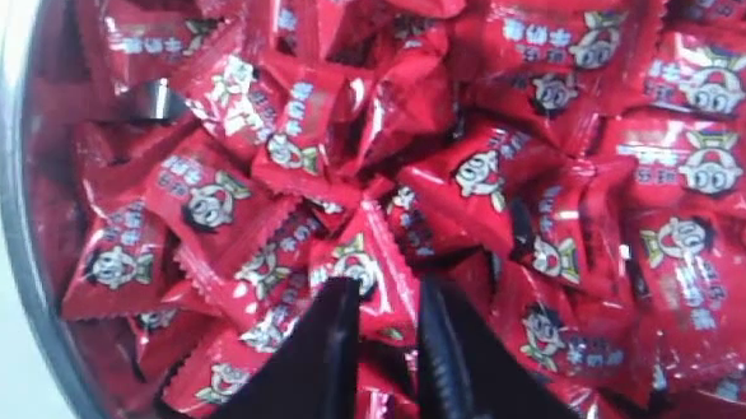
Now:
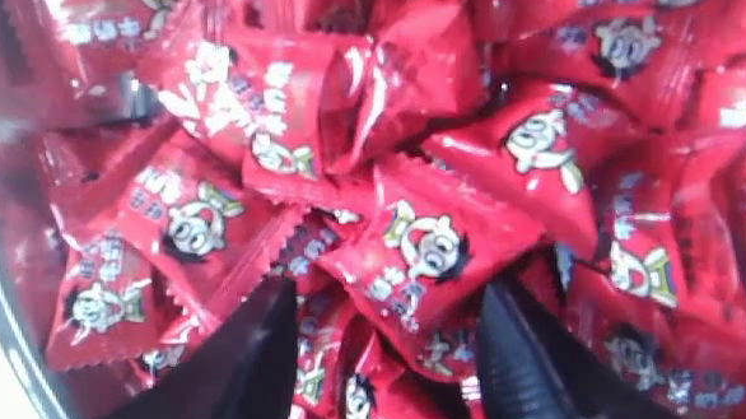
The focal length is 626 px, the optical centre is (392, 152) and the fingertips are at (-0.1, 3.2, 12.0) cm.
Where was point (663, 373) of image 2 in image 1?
[565, 340]
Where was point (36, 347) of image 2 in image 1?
[52, 299]
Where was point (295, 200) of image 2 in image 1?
[292, 192]
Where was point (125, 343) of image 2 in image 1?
[129, 301]
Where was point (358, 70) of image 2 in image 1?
[360, 95]
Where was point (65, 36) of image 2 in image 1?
[120, 46]
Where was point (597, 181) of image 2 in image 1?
[523, 195]
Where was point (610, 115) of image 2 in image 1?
[537, 147]
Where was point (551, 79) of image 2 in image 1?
[498, 116]
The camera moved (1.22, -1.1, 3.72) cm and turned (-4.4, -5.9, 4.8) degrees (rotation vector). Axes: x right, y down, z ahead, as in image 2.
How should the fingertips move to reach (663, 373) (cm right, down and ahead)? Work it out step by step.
In image 1: (565, 340)
Lens distortion: small
Corrected for the turn = (565, 340) rotated by (4.4, 5.9, -4.8) degrees = (646, 276)
Disparity in y = 276 - 373 = -97 px
Pixels from centre = 276 - 152 = 124 px
Depth = (focal length · move down - pixels from centre · move ahead) / disparity = (626 · (-1.1) - 124 · 3.72) / (-97) = (-688.6 - 461.28) / (-97) = -1149.88 / (-97) = 11.9 cm
Right of the camera = (x - centre x) · depth / focal length = (663 - 392) · 11.9 / 626 = 5.2 cm
Down from the camera = (y - centre y) · depth / focal length = (373 - 152) · 11.9 / 626 = 4.2 cm
From the fingertips = (right, down, depth) - fingertips = (5.2, 4.2, 11.9) - (-0.1, 3.2, 12.0) = (5.3, 1.0, -0.1) cm
Between the fingers? no
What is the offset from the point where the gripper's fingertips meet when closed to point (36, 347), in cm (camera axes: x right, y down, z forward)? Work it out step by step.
In image 1: (52, 299)
Lens distortion: small
Corrected for the turn = (52, 299) rotated by (4.4, 5.9, -4.8) degrees = (146, 267)
Disparity in x = 146 - 36 = 110 px
Pixels from centre = 146 - 392 = -246 px
Depth = (focal length · move right - pixels from centre · move ahead) / disparity = (626 · 1.22 - (-246) · 3.72) / 110 = (763.72 - (-915.12)) / 110 = 1678.84 / 110 = 15.3 cm
Right of the camera = (x - centre x) · depth / focal length = (36 - 392) · 15.3 / 626 = -8.7 cm
Down from the camera = (y - centre y) · depth / focal length = (347 - 152) · 15.3 / 626 = 4.8 cm
From the fingertips = (right, down, depth) - fingertips = (-8.7, 4.8, 15.3) - (-0.1, 3.2, 12.0) = (-8.6, 1.6, 3.3) cm
Between the fingers? no
